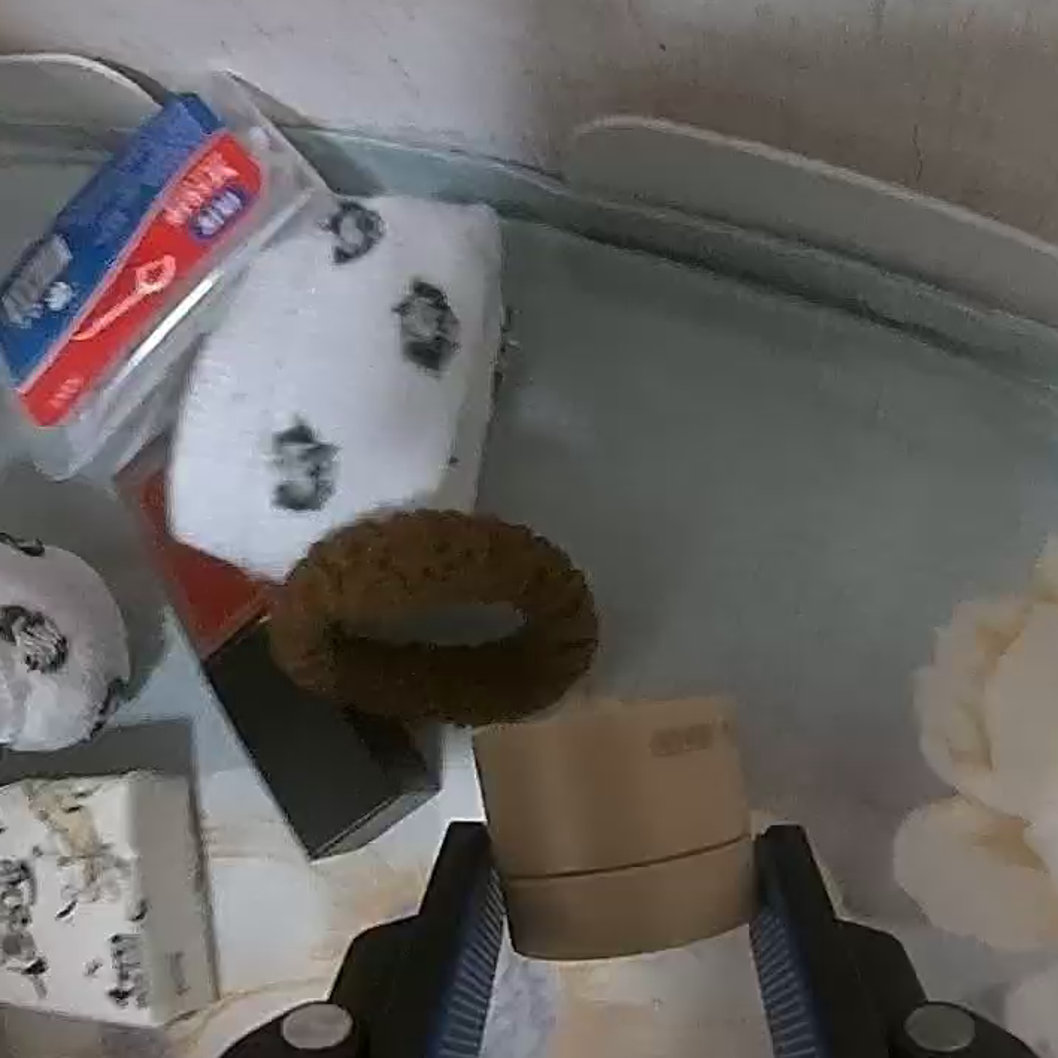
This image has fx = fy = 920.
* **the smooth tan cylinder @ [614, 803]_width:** 1.2 in
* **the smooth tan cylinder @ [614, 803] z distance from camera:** 4.1 in
